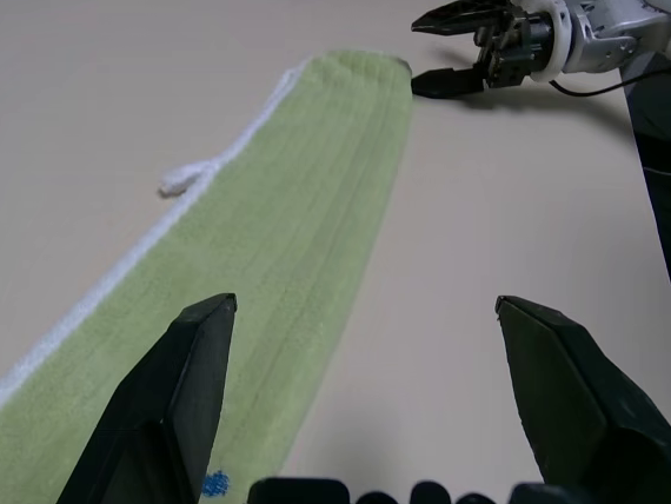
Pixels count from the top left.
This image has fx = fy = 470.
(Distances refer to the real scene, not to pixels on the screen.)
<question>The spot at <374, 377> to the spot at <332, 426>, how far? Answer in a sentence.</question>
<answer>The distance of the spot at <374, 377> from the spot at <332, 426> is about 3.3 cm.</answer>
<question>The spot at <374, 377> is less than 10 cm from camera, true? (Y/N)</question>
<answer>N</answer>
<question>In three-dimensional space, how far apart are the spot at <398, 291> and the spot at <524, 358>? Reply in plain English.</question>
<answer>Straight-line distance, the spot at <398, 291> to the spot at <524, 358>: 15.5 cm.</answer>
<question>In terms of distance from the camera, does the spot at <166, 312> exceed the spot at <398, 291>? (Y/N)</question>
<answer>N</answer>
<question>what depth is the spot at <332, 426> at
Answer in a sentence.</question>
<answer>Relative to the camera, the spot at <332, 426> sits at a depth of 19.9 cm.</answer>
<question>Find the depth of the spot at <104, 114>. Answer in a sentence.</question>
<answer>The spot at <104, 114> lies at roughly 34.3 cm from the camera.</answer>
